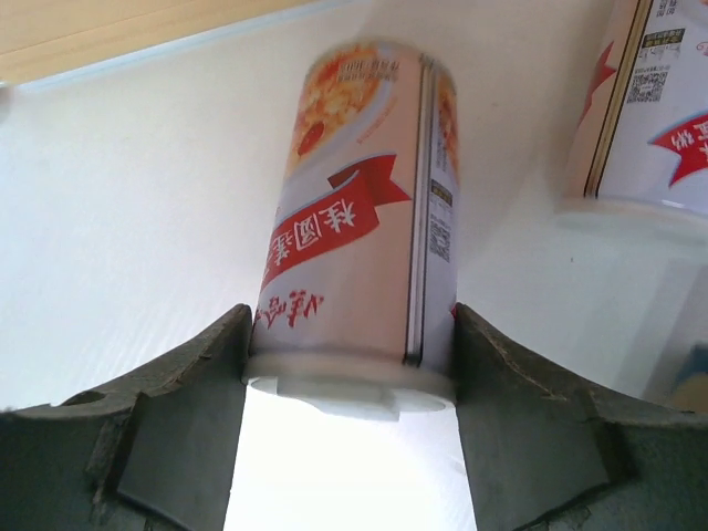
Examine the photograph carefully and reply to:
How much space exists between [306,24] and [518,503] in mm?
216

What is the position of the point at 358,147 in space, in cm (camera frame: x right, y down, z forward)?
(0.0, -3.6, 13.4)

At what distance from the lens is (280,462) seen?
0.216 metres

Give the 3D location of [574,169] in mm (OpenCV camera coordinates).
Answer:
(86, -38, 170)

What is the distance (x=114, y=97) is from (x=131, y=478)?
214mm

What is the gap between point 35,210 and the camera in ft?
0.730

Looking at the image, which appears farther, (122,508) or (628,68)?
(628,68)

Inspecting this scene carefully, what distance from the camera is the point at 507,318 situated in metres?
0.208

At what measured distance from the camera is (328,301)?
0.386 feet

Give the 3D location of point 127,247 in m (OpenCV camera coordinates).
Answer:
(-0.118, -0.009, 0.220)

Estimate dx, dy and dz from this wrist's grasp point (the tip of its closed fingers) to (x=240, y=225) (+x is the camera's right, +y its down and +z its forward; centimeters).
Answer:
(-5.7, -3.7, 6.6)

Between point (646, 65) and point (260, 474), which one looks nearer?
point (646, 65)

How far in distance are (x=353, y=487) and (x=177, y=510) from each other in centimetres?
15.0

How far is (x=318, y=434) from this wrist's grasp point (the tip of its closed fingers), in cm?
9.6

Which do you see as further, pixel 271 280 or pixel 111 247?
pixel 111 247

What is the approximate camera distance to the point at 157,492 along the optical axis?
2.90 inches

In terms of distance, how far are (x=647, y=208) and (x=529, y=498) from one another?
0.381ft

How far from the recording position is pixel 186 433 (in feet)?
0.279

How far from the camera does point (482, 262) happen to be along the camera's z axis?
0.209 metres

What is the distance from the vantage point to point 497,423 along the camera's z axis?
0.094 m

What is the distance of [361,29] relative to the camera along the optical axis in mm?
210

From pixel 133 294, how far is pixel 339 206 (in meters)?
0.147

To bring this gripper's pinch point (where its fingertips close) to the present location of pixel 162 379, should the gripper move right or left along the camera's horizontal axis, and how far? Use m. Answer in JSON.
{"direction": "left", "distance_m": 0.037}

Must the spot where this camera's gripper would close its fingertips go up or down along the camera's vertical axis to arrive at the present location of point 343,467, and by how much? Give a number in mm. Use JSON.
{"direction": "down", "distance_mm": 84}

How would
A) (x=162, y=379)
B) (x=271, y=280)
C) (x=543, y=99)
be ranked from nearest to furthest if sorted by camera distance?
(x=162, y=379) < (x=271, y=280) < (x=543, y=99)

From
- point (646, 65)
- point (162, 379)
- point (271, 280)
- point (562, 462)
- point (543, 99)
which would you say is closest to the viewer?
point (562, 462)

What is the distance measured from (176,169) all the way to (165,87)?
4.2cm
